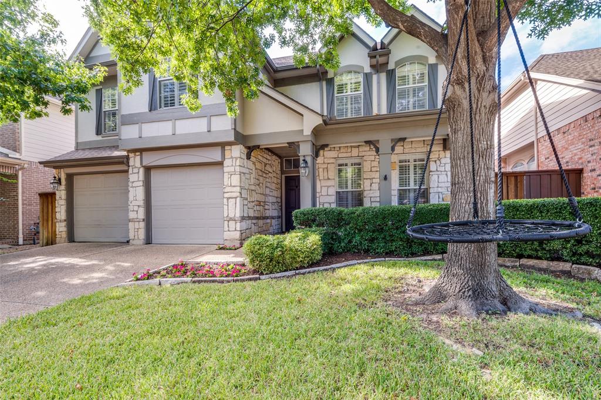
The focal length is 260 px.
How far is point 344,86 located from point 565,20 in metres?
4.87

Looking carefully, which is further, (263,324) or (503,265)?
(503,265)

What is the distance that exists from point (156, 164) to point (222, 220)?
2.54 metres

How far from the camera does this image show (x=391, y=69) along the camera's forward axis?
763 centimetres

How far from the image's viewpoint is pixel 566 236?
4.76 feet

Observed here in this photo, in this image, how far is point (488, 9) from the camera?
2.69m

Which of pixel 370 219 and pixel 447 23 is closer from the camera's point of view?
pixel 447 23

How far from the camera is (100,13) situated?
434 centimetres

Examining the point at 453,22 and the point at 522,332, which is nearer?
the point at 522,332

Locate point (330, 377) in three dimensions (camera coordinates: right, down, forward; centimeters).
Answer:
(20, 119, 176)

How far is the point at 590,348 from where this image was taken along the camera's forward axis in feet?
6.49

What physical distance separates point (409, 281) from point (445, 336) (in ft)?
4.81

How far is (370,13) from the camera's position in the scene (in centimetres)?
487

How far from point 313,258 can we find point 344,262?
0.57m

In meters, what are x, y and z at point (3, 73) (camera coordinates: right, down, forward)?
(-5.49, -2.33, 4.86)

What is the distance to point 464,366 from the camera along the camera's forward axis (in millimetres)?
1826

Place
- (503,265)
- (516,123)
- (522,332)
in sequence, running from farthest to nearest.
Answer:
(516,123)
(503,265)
(522,332)

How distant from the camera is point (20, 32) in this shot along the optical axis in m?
5.73

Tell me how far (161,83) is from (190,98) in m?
2.90

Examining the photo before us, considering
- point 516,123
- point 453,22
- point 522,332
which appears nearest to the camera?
point 522,332

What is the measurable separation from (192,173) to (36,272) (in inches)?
152

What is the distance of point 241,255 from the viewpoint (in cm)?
595

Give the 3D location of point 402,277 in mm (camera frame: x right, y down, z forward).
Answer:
(1487, 1131, 3846)
